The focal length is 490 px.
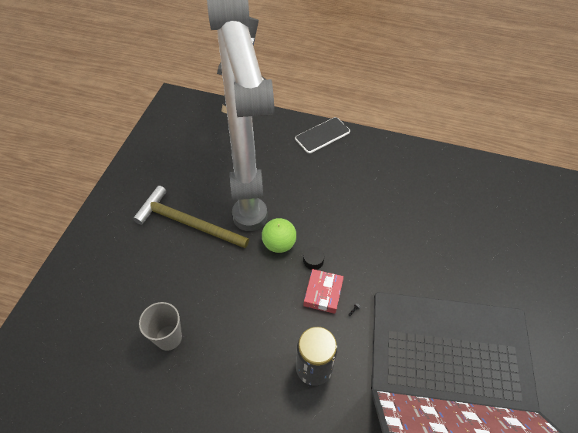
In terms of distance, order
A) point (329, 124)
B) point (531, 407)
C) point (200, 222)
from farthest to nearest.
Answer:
1. point (329, 124)
2. point (200, 222)
3. point (531, 407)

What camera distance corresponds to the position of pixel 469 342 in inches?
40.74

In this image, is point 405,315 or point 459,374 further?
point 405,315

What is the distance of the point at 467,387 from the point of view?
981mm

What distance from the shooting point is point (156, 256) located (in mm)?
1163

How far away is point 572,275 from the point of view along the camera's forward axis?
1.138 metres

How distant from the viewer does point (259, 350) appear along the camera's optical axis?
40.77 inches

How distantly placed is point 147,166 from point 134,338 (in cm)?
48.8

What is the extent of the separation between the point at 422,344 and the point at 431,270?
0.619ft

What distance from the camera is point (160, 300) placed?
109.8 centimetres

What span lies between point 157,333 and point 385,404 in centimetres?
49.3

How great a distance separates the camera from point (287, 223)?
1.135m

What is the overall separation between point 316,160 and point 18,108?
1.776 m

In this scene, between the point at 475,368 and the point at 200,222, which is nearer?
the point at 475,368

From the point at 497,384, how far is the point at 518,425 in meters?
0.117

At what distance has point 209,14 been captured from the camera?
2.783 ft

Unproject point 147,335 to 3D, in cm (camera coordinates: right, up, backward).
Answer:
(-28.5, -24.1, -98.2)

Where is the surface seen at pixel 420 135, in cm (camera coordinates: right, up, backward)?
(61.0, 37.5, -226.9)

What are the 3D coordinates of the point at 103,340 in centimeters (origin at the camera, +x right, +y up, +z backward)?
(-40.1, -26.7, -104.6)

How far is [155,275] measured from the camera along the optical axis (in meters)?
1.134

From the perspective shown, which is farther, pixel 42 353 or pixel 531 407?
pixel 42 353

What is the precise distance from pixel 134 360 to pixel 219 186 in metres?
0.482

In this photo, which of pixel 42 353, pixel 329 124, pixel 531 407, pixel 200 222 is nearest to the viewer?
pixel 531 407
